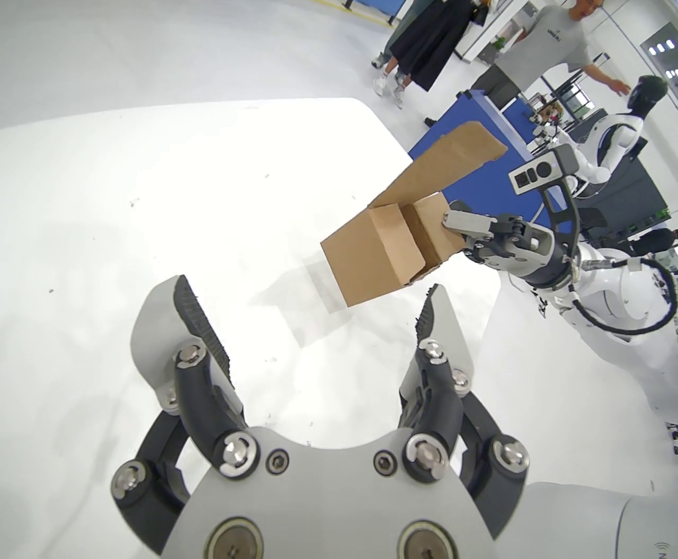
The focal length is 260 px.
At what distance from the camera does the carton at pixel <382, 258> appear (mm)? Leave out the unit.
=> 244
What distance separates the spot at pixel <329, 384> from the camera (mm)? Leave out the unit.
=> 288
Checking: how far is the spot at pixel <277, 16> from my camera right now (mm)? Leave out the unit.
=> 2080
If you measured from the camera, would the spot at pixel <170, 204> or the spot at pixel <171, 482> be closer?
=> spot at pixel <171, 482>
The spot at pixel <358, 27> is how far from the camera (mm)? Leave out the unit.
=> 3082
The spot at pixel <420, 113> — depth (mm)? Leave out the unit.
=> 2844
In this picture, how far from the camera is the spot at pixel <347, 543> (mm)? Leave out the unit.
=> 45
